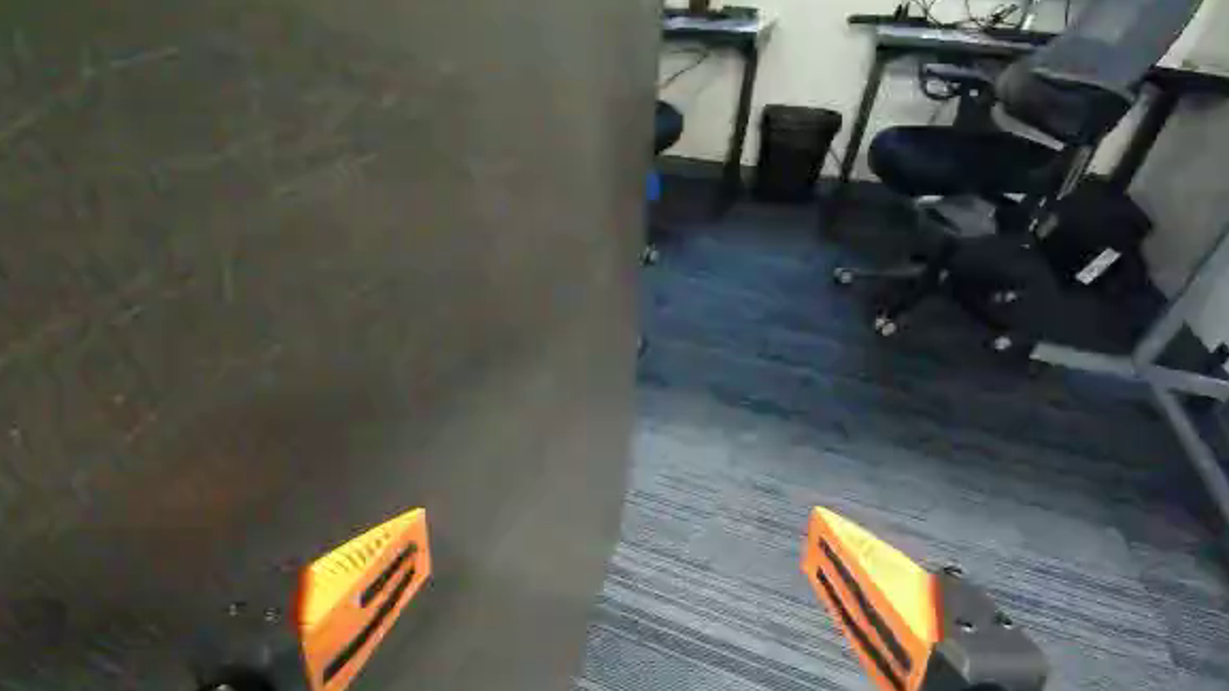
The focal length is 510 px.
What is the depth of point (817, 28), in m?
2.31
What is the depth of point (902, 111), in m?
2.35
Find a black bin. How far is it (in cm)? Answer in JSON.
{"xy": [798, 154], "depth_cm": 245.0}
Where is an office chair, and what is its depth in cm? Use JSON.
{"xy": [1053, 90], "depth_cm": 129.7}
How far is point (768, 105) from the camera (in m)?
2.52
